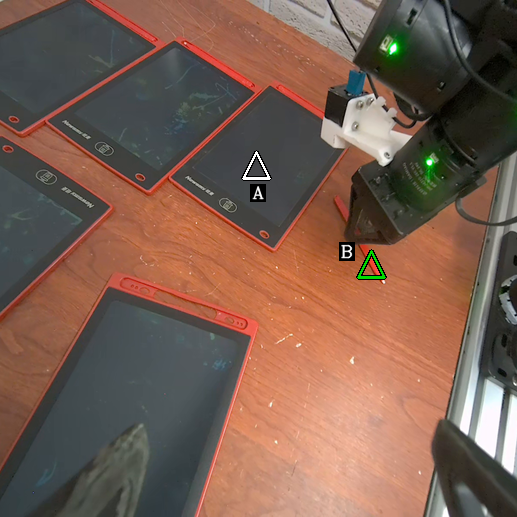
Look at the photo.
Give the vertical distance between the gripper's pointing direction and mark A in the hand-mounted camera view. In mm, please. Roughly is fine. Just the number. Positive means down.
-31

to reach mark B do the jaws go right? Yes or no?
yes

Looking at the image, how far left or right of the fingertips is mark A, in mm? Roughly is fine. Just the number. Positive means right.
-44

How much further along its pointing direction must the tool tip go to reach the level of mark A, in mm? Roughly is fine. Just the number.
298

